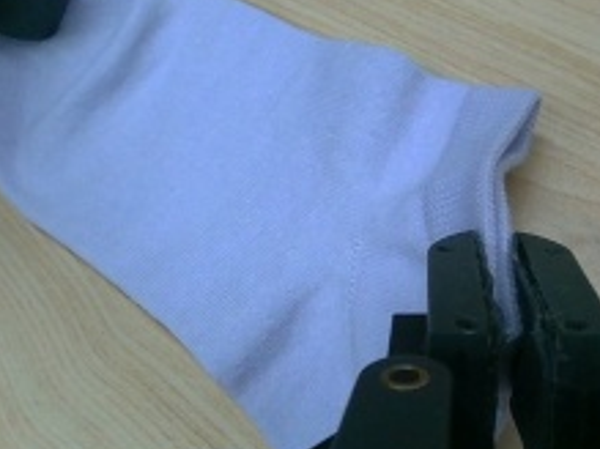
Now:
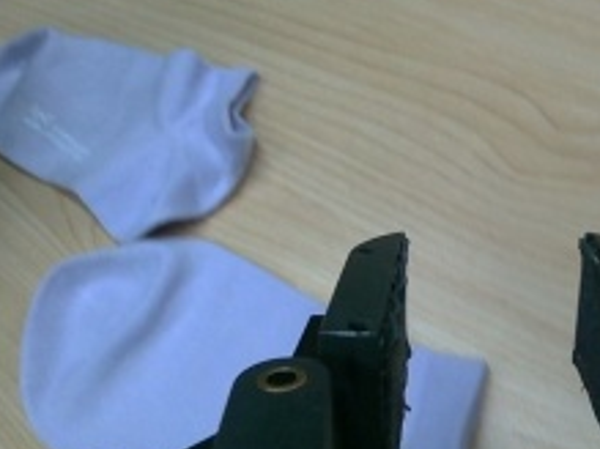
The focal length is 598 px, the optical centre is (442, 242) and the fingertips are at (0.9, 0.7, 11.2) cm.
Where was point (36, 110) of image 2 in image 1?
out of view
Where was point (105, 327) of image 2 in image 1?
[70, 74]
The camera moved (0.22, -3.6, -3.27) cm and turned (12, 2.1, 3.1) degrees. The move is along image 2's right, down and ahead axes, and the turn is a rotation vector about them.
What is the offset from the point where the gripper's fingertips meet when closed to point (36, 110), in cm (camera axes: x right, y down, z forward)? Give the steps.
Match in image 1: out of view, so can't triangulate
Depth ≈ 27.7 cm
Right of the camera ≈ -19.0 cm
Down from the camera ≈ -6.2 cm
Offset = (right, down, depth) - fingertips = (-19.0, -6.2, 27.7) - (0.9, 0.7, 11.2) = (-19.9, -6.9, 16.5) cm
If I closed now, would that point be between the fingertips? no
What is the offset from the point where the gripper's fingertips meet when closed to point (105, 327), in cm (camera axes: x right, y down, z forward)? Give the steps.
Match in image 1: (70, 74)
Lens distortion: small
Without the rotation = (70, 74) rotated by (-12, -2.1, -3.1) degrees = (47, 221)
Disparity in y = 221 - 327 = -106 px
Pixels from centre = 221 - 242 = -21 px
Depth = (focal length × move down - pixels from centre × move ahead) / disparity = (598 × (-3.6) - (-21) × (-3.27)) / (-106) = (-2152.8 - 68.67) / (-106) = -2221.47 / (-106) = 21.0 cm
Right of the camera = (x - centre x) × depth / focal length = (105 - 442) × 21.0 / 598 = -11.8 cm
Down from the camera = (y - centre y) × depth / focal length = (327 - 242) × 21.0 / 598 = 3.0 cm
Offset = (right, down, depth) - fingertips = (-11.8, 3.0, 21.0) - (0.9, 0.7, 11.2) = (-12.7, 2.3, 9.8) cm
If I closed now, would that point be between the fingertips? no
